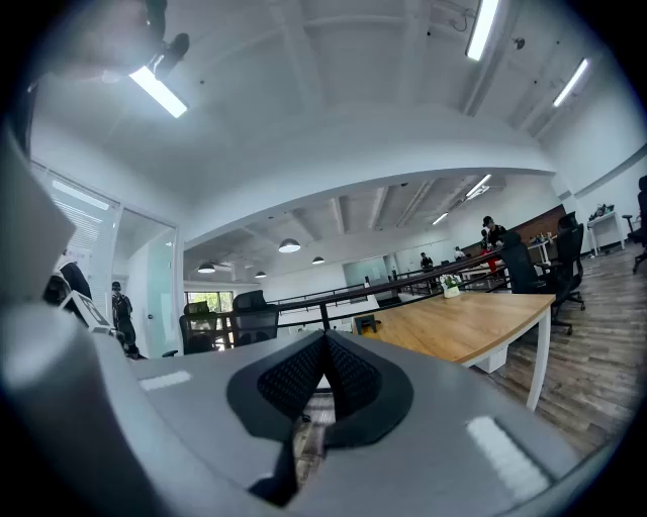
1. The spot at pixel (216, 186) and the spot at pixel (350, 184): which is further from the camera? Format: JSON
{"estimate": "spot at pixel (216, 186)"}
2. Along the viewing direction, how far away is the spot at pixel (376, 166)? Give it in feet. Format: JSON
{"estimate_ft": 5.6}
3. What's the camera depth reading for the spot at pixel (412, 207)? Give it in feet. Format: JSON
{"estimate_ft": 15.9}
